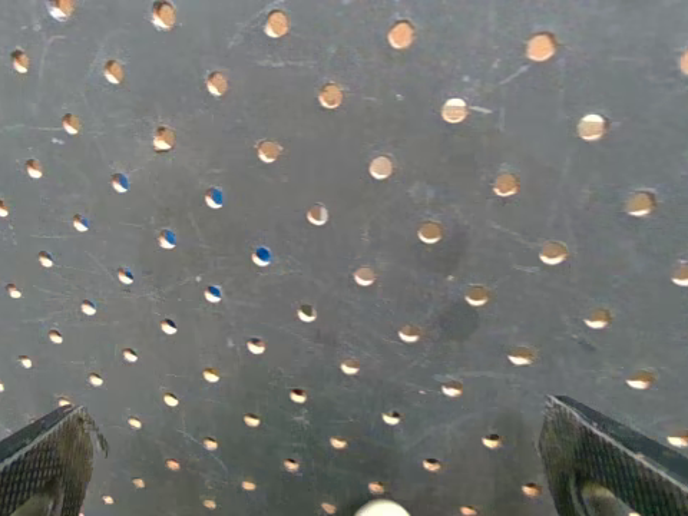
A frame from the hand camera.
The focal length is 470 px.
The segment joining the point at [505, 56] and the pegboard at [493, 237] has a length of 4 centimetres.
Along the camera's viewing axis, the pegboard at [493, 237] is 12 centimetres out.
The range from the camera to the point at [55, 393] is 16 centimetres.
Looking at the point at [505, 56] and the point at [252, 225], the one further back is the point at [252, 225].
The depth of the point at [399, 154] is 11 centimetres.
